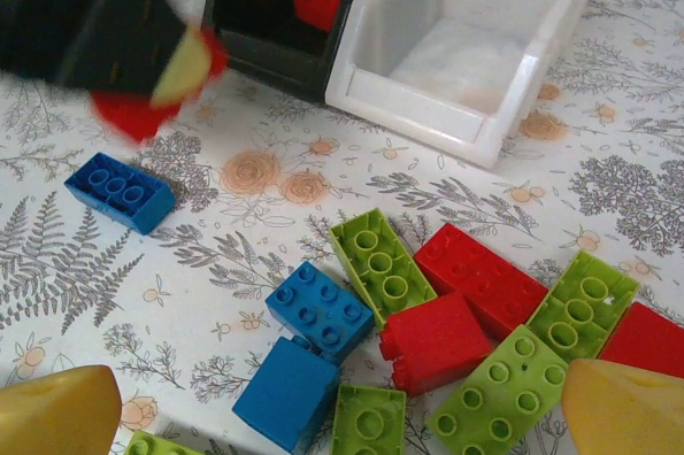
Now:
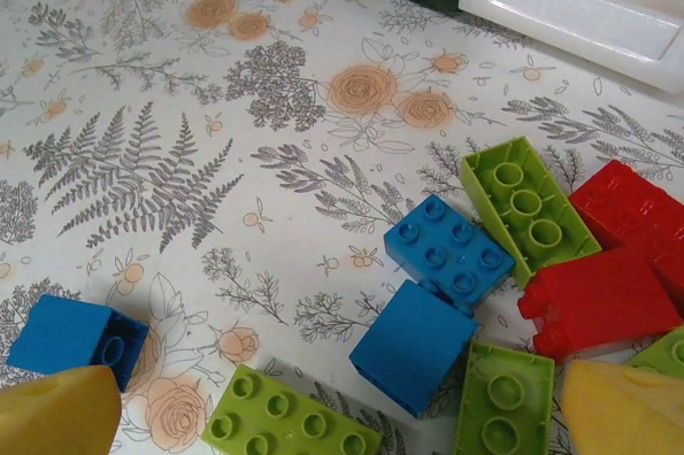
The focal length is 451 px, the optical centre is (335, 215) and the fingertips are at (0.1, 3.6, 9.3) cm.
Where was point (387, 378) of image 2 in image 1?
[267, 425]
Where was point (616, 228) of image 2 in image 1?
[449, 277]
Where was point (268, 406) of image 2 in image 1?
out of view
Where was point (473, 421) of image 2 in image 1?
[342, 453]
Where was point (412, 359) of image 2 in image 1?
[285, 405]
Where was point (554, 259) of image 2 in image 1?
[405, 307]
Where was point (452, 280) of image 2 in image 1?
[321, 334]
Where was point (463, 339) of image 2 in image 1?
[327, 383]
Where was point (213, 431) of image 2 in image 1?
out of view
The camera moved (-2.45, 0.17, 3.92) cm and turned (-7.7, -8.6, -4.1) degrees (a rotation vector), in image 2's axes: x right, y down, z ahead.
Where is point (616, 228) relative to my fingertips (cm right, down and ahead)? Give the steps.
Same point in image 1: (449, 277)
Lens distortion: small
Without the rotation = (449, 277) rotated by (7.7, 8.6, 4.1) degrees = (520, 228)
Parallax in x = 520 - 616 = -96 px
Pixels from centre = 520 - 335 = 185 px
Depth = (focal length · move right - pixels from centre · move ahead) / parallax = (451 · (-2.45) - 185 · 3.92) / (-96) = (-1104.95 - 725.2) / (-96) = -1830.15 / (-96) = 19.1 cm
Right of the camera ≈ 12.1 cm
Down from the camera ≈ 0.5 cm
Offset = (right, down, depth) - fingertips = (12.1, 0.5, 19.1) - (0.1, 3.6, 9.3) = (12.0, -3.1, 9.8) cm
Would the fingertips close on that exact spot? no
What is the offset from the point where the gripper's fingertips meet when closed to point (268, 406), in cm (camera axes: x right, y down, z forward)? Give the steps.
Same point in image 1: out of view, so can't triangulate
Depth by eye ≈ 17.0 cm
Right of the camera = (x - centre x) · depth / focal length = (268 - 335) · 17.0 / 451 = -2.5 cm
Down from the camera = (y - centre y) · depth / focal length = (406 - 215) · 17.0 / 451 = 7.2 cm
Offset = (right, down, depth) - fingertips = (-2.5, 7.2, 17.0) - (0.1, 3.6, 9.3) = (-2.6, 3.6, 7.7) cm
Would the fingertips close on that exact spot? no
